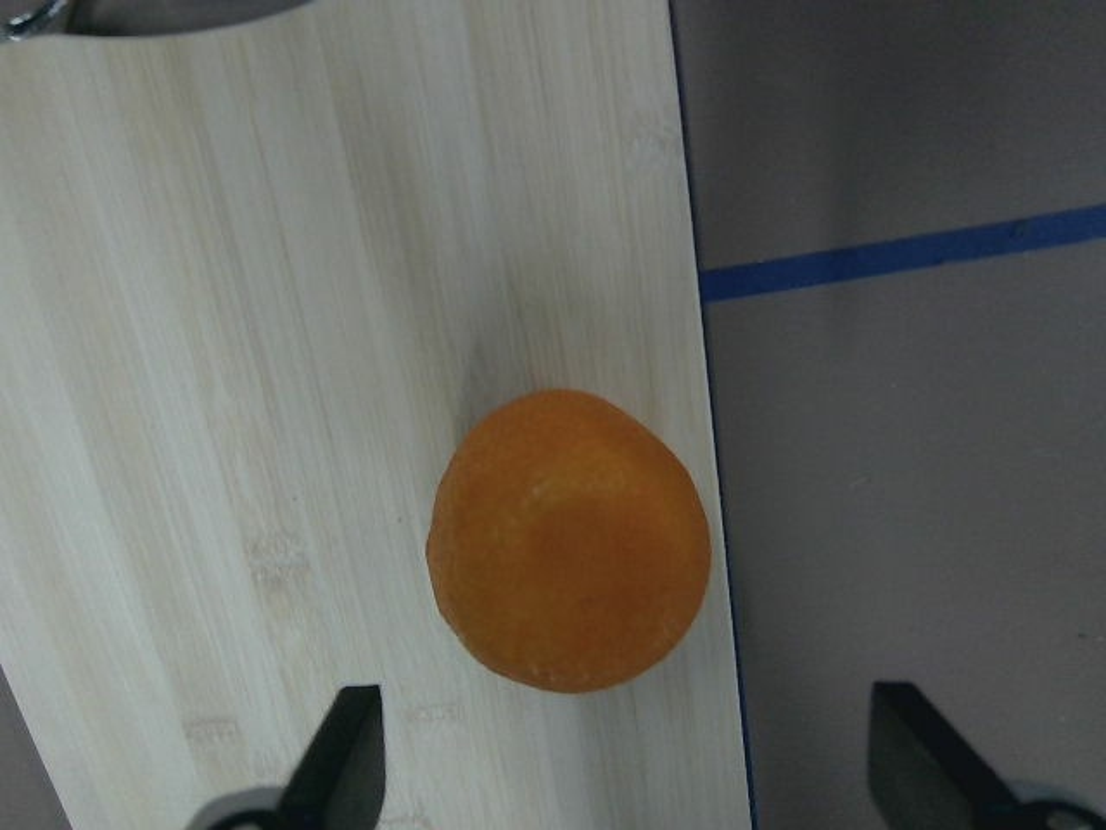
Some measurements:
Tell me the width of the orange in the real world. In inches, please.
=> roughly 2.8 inches
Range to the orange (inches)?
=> roughly 7.2 inches
